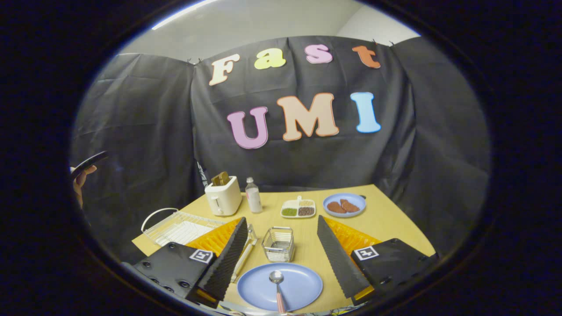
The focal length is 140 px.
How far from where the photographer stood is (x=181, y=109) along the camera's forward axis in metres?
0.834

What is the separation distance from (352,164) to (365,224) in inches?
18.04

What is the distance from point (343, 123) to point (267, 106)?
48.1 cm

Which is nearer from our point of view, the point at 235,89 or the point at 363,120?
the point at 363,120

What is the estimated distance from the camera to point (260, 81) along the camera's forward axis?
0.806m

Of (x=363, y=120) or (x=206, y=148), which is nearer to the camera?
(x=363, y=120)

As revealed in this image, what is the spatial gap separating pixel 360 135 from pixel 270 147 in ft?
1.828

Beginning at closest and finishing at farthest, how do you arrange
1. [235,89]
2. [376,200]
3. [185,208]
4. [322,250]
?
1. [322,250]
2. [376,200]
3. [185,208]
4. [235,89]

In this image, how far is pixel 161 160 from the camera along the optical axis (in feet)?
2.328

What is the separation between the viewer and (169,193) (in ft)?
2.434

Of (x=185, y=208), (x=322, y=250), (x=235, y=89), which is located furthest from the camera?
(x=235, y=89)

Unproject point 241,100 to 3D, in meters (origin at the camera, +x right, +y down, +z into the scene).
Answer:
(-0.286, -0.495, 0.865)

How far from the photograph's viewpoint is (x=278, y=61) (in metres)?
0.740

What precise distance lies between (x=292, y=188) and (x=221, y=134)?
666 millimetres

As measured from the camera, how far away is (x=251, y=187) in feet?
1.956

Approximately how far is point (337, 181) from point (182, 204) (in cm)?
109.6

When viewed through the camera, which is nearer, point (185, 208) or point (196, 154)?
point (185, 208)

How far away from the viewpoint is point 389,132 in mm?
660

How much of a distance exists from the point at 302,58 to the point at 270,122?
0.575 m

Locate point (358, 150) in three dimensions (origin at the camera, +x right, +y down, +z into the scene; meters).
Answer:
(0.436, -0.092, 0.761)

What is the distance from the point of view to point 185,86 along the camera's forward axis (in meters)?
0.814

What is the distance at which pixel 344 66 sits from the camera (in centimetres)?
65.0

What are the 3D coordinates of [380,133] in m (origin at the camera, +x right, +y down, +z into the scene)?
(0.574, -0.208, 0.692)
